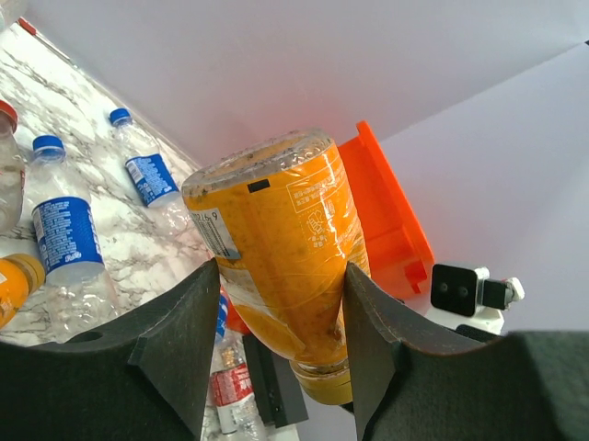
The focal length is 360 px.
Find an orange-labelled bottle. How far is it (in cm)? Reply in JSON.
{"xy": [272, 209], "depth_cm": 11.7}
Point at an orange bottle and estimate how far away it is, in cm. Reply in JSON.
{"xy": [21, 270], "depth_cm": 30.6}
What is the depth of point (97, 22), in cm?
54.7
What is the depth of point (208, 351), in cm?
12.4
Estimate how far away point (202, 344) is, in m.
0.12
